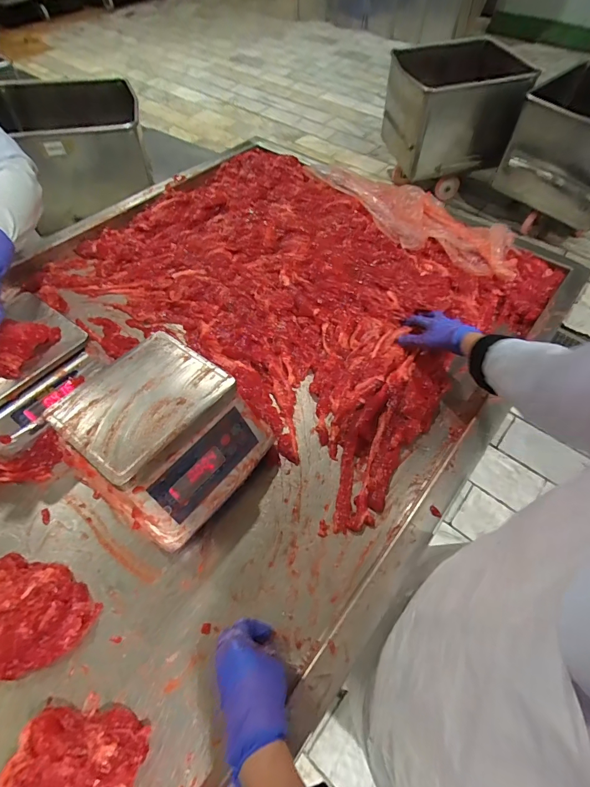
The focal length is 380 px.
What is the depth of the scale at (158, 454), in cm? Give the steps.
Edge pixels: (97, 371), (227, 500)
Physical size ≈ 26.8 cm
Apparent size = √((227 − 97)² + (500 − 371)²) = 183 px
Depth = focal length × physical size / apparent size = 380 × 26.8 / 183 = 55.7 cm
